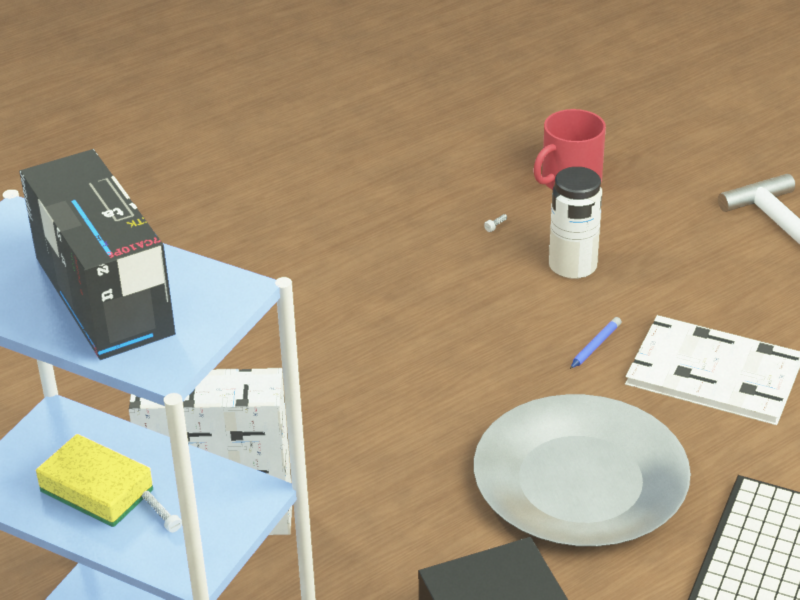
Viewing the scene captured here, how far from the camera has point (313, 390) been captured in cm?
201.3

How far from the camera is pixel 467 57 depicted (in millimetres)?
2632

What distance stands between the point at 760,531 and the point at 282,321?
2.217 ft

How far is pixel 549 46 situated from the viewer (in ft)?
8.708

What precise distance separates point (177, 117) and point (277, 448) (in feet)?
2.965

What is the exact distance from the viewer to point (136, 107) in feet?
8.307

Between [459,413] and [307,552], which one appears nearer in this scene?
[307,552]

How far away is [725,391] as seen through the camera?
6.491 feet

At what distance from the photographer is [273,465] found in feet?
5.770

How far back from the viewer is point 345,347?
207.5cm

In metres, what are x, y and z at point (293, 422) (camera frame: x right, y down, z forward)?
(-0.095, 0.109, 1.471)

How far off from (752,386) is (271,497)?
71.9 cm

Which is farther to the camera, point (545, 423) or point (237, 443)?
point (545, 423)

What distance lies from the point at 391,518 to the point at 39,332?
620mm

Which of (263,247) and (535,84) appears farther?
(535,84)

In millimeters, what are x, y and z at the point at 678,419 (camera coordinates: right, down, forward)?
(331, 142, 1960)

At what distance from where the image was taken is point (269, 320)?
2120mm
